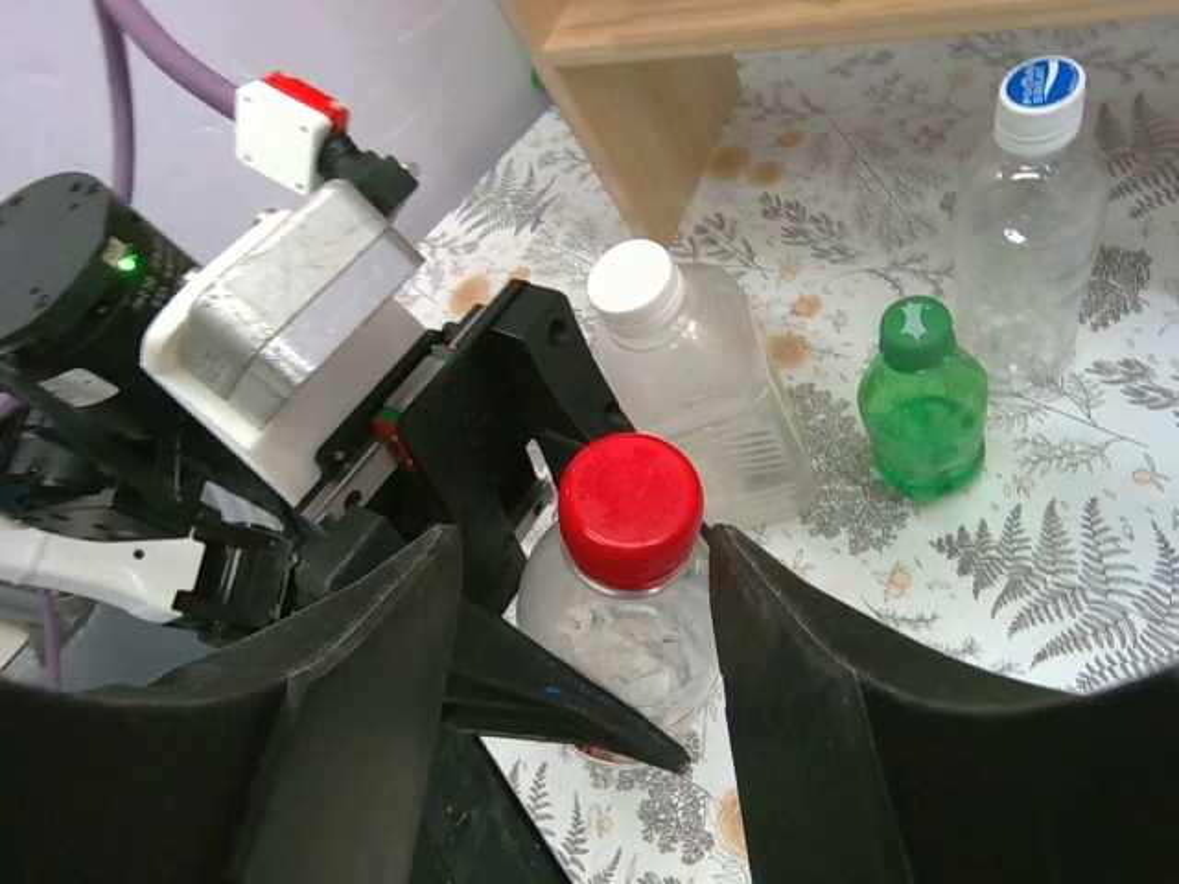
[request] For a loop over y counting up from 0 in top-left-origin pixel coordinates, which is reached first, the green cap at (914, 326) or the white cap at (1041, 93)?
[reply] the white cap
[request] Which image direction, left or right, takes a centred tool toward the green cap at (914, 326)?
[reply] right
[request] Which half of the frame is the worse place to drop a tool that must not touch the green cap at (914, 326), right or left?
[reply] right
